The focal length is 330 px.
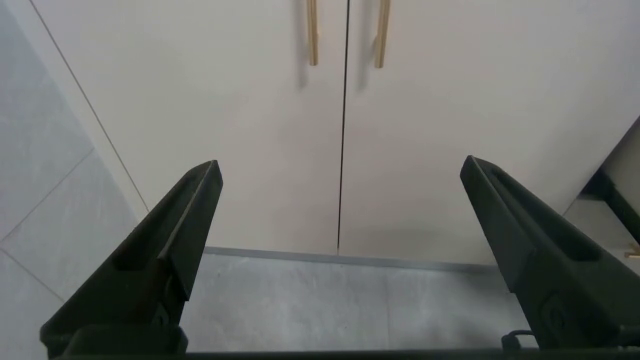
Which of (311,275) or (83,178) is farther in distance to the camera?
(311,275)

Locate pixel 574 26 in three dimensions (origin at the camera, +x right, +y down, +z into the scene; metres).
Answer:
(0.270, -0.165, 0.349)

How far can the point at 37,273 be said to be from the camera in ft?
1.48

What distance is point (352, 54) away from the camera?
0.39 metres

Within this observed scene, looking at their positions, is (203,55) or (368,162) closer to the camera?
(203,55)

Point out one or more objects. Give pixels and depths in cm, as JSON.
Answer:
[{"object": "cabinet doors", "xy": [450, 150], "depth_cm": 47.4}]

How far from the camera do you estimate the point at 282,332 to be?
67.1 cm

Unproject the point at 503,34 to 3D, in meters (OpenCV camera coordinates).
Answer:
(0.201, -0.162, 0.360)

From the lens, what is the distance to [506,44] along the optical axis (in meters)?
0.37

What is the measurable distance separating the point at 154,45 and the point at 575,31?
1.555ft

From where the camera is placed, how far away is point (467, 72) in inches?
15.45

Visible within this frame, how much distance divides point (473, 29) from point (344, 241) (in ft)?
1.36

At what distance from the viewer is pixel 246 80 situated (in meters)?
0.42

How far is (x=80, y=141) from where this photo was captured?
501 millimetres

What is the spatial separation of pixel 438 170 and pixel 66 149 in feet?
1.79

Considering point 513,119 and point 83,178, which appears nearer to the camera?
point 513,119

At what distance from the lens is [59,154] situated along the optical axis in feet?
1.54

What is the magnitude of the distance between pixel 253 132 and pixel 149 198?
0.26 m
